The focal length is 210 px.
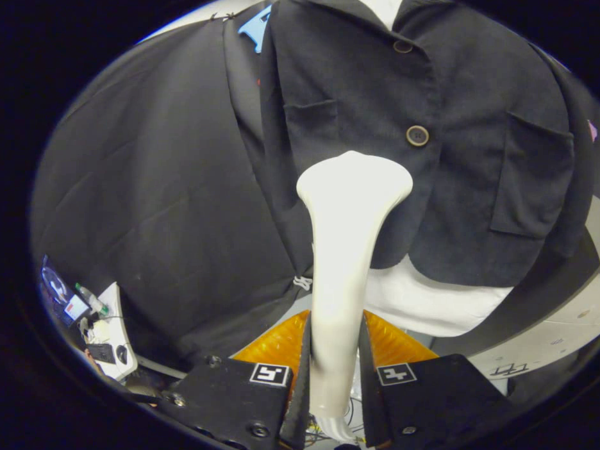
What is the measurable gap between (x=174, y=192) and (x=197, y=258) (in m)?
0.371

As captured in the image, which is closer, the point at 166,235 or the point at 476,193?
the point at 476,193

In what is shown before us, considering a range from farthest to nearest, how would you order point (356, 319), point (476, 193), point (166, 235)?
point (166, 235), point (476, 193), point (356, 319)

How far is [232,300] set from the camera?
1104mm

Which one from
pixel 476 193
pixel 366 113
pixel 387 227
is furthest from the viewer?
pixel 387 227

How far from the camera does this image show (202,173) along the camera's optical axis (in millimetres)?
781

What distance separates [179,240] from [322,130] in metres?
0.849

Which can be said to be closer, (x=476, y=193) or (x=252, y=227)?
(x=476, y=193)

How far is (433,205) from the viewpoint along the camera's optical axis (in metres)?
0.192

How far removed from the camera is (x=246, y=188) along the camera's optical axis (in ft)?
3.071

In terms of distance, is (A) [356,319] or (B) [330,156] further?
(B) [330,156]

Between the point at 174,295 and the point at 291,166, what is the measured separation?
98.0cm

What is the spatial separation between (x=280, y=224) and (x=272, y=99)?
0.876 metres

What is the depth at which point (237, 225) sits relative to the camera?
0.981 m

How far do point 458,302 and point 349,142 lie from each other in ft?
0.943

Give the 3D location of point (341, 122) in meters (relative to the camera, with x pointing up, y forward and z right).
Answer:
(0.136, 0.205, 0.042)

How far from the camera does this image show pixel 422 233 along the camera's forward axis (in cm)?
21.6

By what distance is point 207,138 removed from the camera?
72.5 centimetres

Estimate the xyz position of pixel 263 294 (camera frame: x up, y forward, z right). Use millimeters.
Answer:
(-503, 1244, -251)

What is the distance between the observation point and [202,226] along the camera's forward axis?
869mm

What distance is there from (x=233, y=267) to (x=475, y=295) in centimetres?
105.7

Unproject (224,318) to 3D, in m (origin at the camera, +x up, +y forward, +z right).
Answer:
(-0.647, 1.099, -0.503)

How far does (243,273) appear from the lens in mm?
1102
